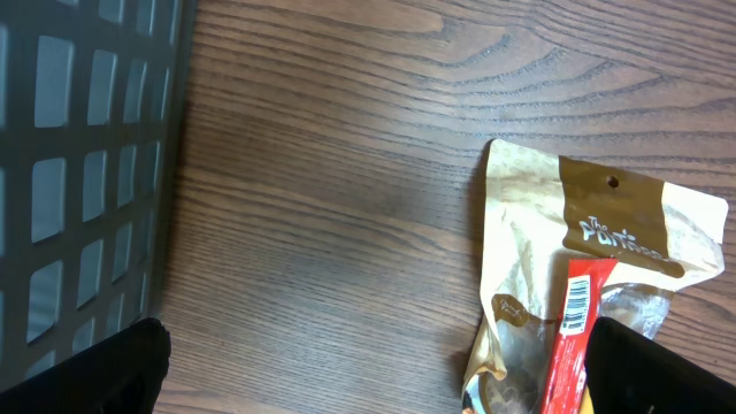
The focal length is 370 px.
(1) I'd like the distance from the camera to the grey basket at x=81, y=173. Reply in plain English.
Solution: The distance from the camera to the grey basket at x=81, y=173 is 14.5 cm.
(2) Looking at this photo, what's the depth of the brown pouch at x=575, y=253? Reply in plain English.
Solution: Measured from the camera, the brown pouch at x=575, y=253 is 20.1 cm away.
(3) Distance between the brown pouch at x=575, y=253 and the grey basket at x=81, y=173 please
Reply in plain English.
Solution: The direct distance between the brown pouch at x=575, y=253 and the grey basket at x=81, y=173 works out to 23.5 cm.
(4) Report the depth value at pixel x=593, y=152. Reply in plain English.
Solution: Pixel x=593, y=152 is at a depth of 23.0 cm.
